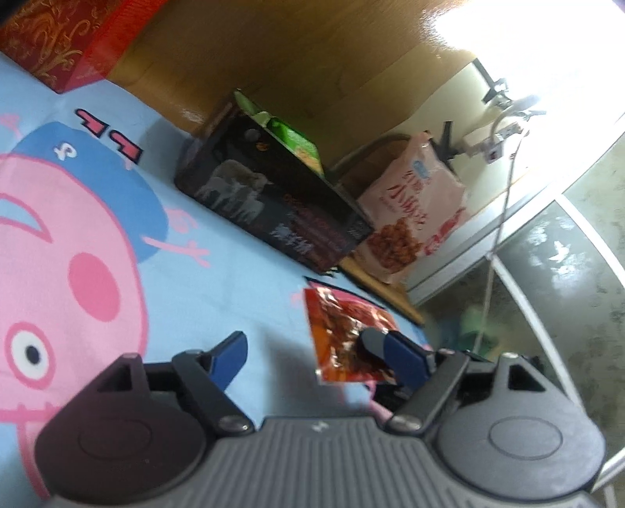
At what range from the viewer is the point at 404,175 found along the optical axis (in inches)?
16.87

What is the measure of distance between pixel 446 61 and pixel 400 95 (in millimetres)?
103

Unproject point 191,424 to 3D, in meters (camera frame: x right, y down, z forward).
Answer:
(-0.030, 0.037, 0.057)

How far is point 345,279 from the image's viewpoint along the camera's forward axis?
39.8cm

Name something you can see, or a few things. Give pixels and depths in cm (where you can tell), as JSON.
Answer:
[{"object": "black snack box", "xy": [274, 195], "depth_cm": 24.8}, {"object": "green packet", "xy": [292, 141]}, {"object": "pink bag", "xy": [410, 211], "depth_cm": 45.3}]

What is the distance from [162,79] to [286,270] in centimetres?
27.9

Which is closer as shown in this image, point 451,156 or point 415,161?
point 415,161

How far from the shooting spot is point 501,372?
7.7 centimetres

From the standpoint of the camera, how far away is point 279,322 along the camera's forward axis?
0.215 metres

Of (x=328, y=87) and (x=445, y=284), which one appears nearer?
(x=328, y=87)

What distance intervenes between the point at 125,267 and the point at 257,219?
0.474 feet

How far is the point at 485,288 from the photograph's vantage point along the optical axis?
26.35 inches

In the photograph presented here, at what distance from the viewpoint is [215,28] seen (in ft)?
0.770

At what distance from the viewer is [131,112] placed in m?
0.212

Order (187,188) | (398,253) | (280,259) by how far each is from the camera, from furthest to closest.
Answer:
(398,253), (280,259), (187,188)

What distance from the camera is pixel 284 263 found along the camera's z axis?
28.4cm

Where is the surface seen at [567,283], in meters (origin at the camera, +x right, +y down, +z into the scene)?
(0.602, 0.036, 0.514)

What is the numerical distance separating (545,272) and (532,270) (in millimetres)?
38
